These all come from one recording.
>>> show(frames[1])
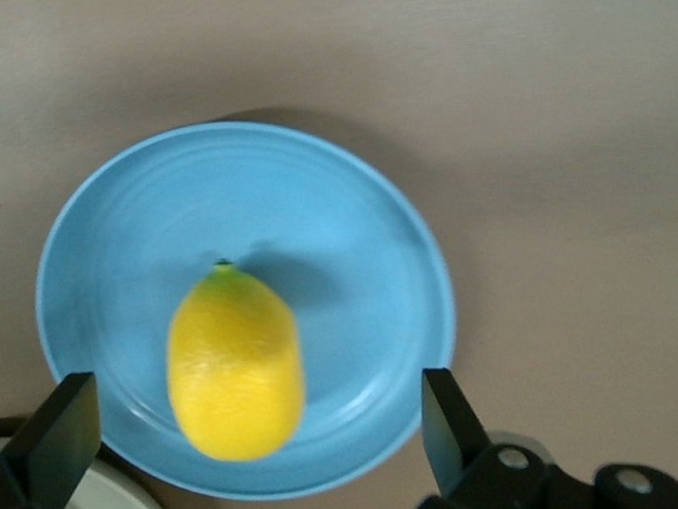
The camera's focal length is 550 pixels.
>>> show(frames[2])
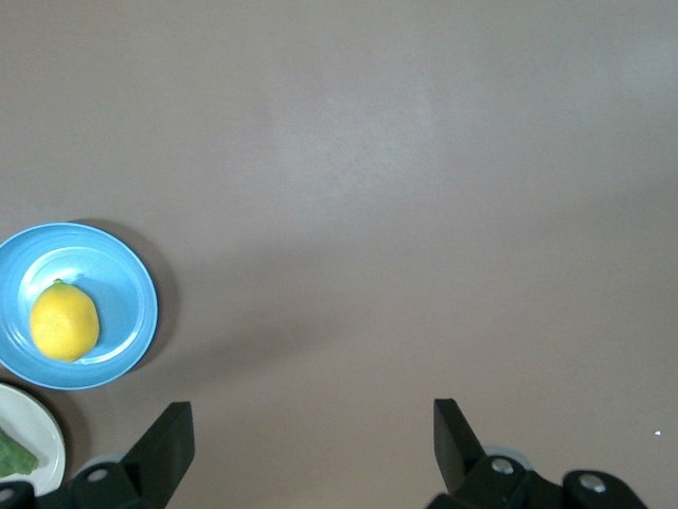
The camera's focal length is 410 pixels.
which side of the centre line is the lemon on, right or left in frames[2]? left
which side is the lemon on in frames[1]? left
